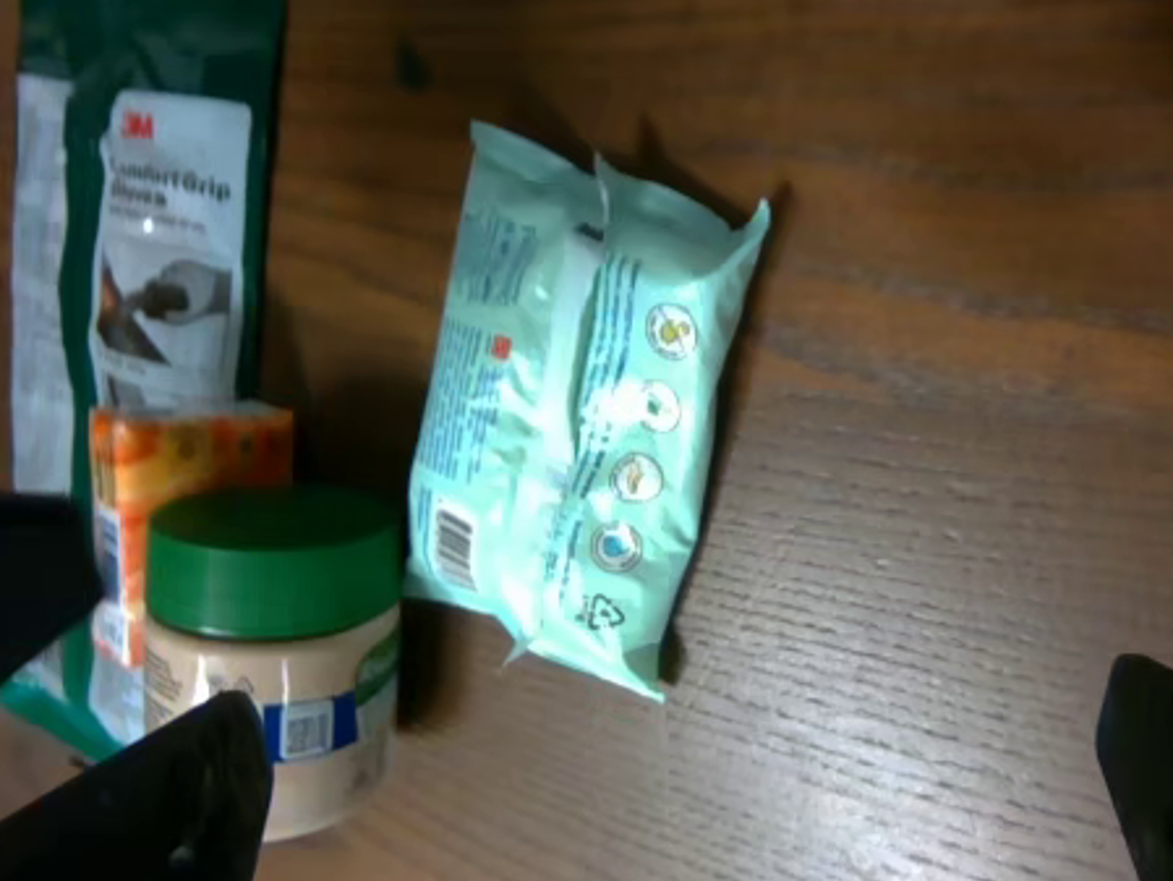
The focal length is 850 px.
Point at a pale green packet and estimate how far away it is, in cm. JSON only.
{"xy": [602, 270], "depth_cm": 19.1}
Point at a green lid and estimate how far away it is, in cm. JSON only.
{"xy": [270, 558], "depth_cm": 20.8}
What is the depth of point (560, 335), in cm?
19.9
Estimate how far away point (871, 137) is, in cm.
18.4
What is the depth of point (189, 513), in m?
0.229
